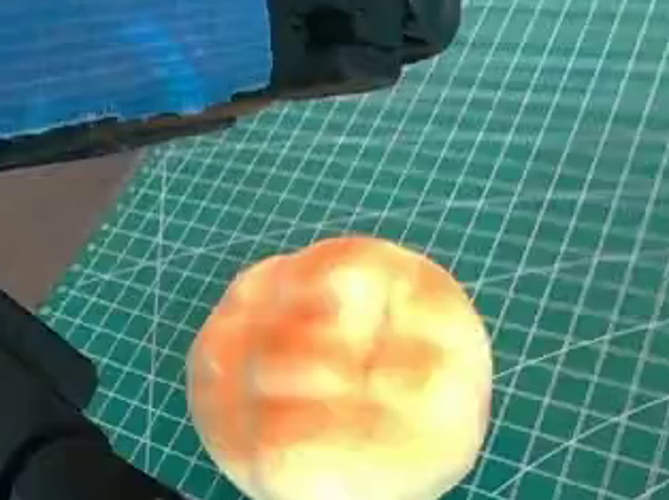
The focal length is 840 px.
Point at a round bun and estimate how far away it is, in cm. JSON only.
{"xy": [339, 373], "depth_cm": 19.1}
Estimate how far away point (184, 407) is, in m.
0.254
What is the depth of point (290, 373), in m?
0.194
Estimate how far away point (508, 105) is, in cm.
28.7
